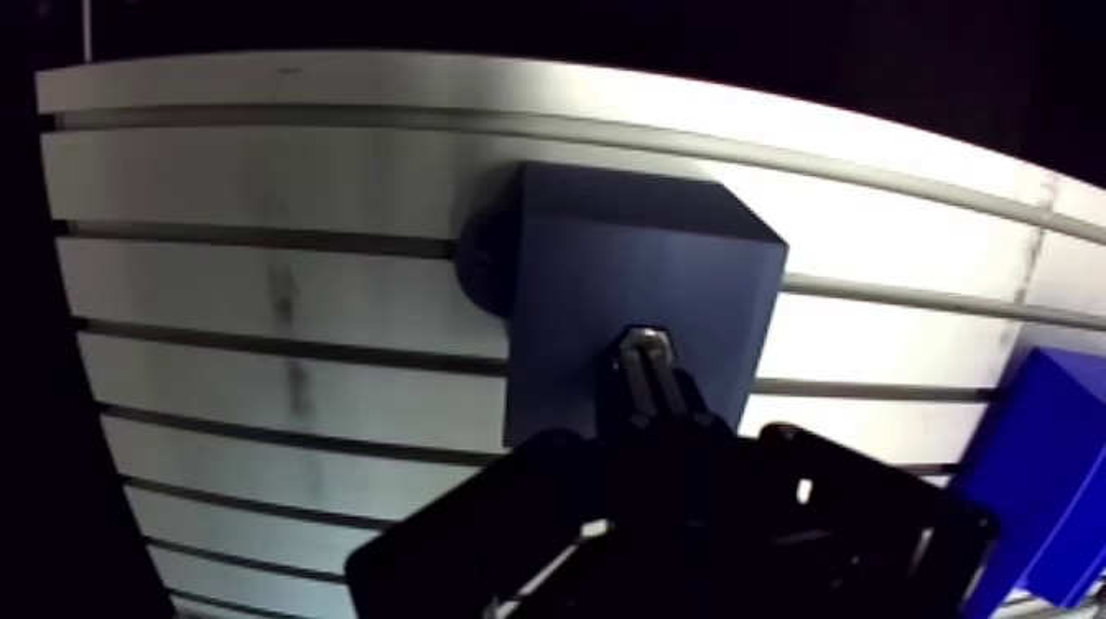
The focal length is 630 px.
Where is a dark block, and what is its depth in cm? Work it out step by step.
Pixel: (647, 251)
Opposite edges: (513, 303), (768, 323)
Span in the image = √((768 - 513)² + (323 - 303)²) = 256 px
Physical span ≈ 7.4 cm
Distance from the camera = focal length · physical span / span in the image = 630 · 7.4 / 256 = 18.2 cm
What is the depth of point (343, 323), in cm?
25.3
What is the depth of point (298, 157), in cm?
22.3
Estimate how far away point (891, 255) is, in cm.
23.9
